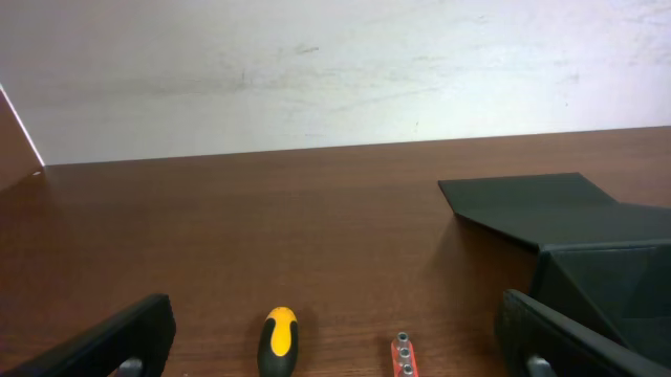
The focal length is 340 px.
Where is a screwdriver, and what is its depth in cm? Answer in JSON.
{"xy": [278, 345], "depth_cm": 24.4}
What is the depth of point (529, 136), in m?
0.624
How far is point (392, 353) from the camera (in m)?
0.250
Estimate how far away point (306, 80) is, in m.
0.561
